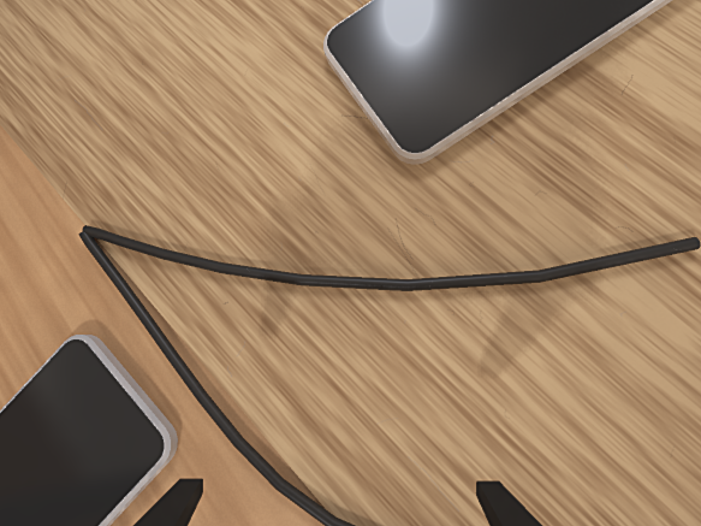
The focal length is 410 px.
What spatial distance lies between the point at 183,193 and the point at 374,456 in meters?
0.139

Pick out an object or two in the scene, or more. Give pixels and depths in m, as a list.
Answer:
- phone (59, 460): 0.163 m

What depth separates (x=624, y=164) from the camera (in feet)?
0.533

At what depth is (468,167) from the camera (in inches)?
6.72

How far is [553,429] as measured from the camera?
0.149m

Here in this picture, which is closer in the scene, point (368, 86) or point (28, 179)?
point (368, 86)

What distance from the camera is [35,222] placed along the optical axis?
19.5 cm

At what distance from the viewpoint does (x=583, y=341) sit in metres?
0.153

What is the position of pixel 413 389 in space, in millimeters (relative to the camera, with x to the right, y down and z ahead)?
(24, 49, 157)

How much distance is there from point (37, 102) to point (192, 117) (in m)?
0.087

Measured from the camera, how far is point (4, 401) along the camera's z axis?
0.592ft

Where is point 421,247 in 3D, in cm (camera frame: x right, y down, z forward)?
(2.9, -0.6, 16.7)

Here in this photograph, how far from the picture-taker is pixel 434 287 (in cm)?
15.9

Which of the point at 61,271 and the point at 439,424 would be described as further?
the point at 61,271

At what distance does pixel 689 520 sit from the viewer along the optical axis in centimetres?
13.8

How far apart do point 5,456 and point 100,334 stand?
61 mm

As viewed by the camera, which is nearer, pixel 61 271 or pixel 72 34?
pixel 61 271

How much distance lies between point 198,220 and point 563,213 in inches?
5.98
